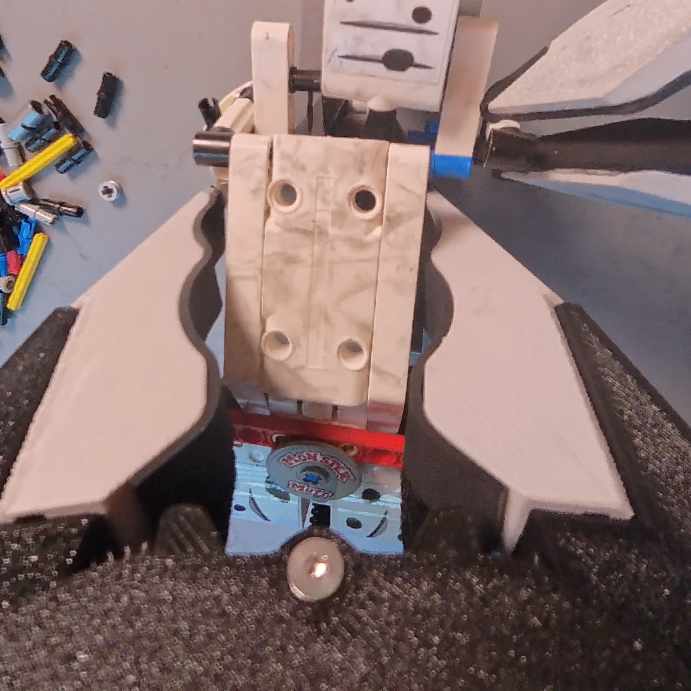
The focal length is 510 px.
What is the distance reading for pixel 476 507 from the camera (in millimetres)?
74

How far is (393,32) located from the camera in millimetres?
84

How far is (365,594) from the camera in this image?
0.056 meters

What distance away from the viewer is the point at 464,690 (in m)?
0.051

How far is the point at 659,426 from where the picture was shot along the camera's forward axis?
0.077 metres

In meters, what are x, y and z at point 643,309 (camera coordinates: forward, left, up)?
(0.185, -0.106, 0.015)

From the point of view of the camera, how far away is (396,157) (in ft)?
0.302

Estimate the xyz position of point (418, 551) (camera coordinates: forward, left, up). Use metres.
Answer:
(0.062, -0.008, -0.022)

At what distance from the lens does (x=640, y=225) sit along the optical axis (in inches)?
6.71

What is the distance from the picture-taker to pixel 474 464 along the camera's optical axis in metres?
0.072

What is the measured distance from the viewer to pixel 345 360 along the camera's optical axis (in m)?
0.111

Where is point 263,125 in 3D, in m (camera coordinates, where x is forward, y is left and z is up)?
(0.106, 0.018, 0.050)
